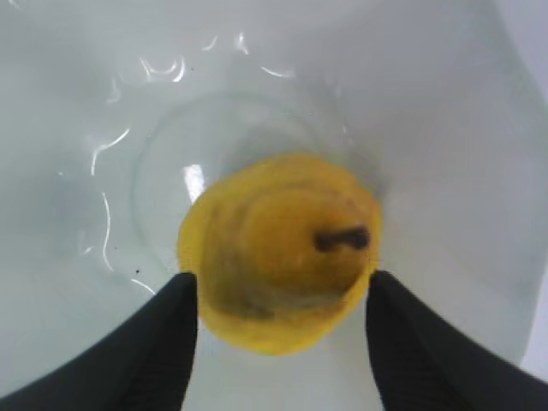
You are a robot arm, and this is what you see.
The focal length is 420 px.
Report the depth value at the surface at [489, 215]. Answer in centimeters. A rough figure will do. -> about 18 centimetres
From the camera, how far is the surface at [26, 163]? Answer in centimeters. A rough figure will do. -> about 16 centimetres
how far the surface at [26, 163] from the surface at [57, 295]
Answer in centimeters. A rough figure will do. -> about 6 centimetres
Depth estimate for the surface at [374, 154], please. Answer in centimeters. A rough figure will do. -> about 18 centimetres
